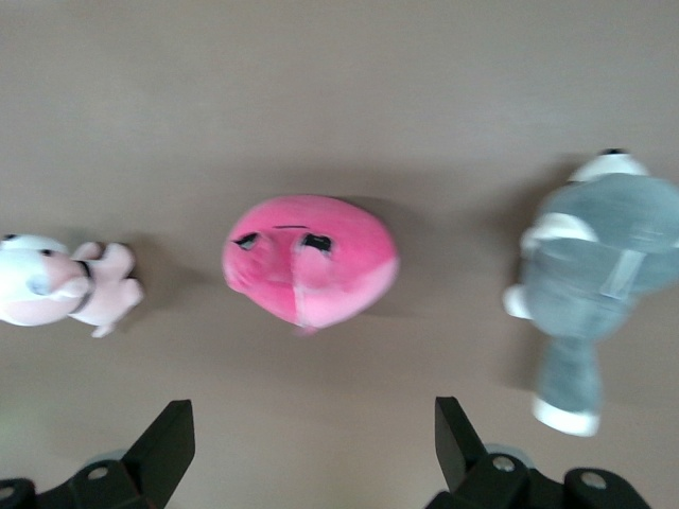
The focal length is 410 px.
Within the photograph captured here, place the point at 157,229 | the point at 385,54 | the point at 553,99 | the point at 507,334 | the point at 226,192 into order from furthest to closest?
the point at 157,229, the point at 226,192, the point at 507,334, the point at 385,54, the point at 553,99

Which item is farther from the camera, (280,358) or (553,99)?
(280,358)

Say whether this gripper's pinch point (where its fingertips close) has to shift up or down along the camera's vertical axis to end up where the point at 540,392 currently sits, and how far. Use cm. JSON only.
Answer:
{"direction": "down", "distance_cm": 8.1}

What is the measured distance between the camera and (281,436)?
2.073 ft

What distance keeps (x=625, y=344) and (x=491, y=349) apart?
14.9cm

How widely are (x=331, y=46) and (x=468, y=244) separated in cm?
28.1

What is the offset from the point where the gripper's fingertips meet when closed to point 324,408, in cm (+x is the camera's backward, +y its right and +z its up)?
(-43.7, -1.6, -16.4)

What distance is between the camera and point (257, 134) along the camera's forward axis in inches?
20.42

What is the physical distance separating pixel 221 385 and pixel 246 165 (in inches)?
13.40

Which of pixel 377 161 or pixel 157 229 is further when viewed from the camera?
pixel 157 229

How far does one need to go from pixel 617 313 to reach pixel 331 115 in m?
0.369

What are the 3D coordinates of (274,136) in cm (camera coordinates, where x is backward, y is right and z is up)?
(-51.4, -8.5, 15.0)

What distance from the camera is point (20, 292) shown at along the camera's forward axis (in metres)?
0.465

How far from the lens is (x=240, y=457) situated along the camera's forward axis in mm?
664

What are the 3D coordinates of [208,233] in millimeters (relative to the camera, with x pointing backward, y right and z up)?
(-572, -186, 31)

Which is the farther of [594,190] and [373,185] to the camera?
[373,185]

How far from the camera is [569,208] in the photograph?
326 mm

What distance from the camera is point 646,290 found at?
33.6 centimetres

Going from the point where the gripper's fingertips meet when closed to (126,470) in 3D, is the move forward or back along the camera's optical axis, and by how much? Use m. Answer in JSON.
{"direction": "back", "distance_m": 0.055}

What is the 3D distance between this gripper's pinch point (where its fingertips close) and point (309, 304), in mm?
227

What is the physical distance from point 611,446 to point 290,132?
0.564 m

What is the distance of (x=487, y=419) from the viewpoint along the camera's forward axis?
54.3 cm

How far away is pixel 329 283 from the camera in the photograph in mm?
367

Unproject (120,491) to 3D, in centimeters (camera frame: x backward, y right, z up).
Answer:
(-9.5, -5.2, -5.5)

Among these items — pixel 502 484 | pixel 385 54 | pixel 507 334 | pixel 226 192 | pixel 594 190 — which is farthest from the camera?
pixel 226 192

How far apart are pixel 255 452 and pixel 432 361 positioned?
332 millimetres

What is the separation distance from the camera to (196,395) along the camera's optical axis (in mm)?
652
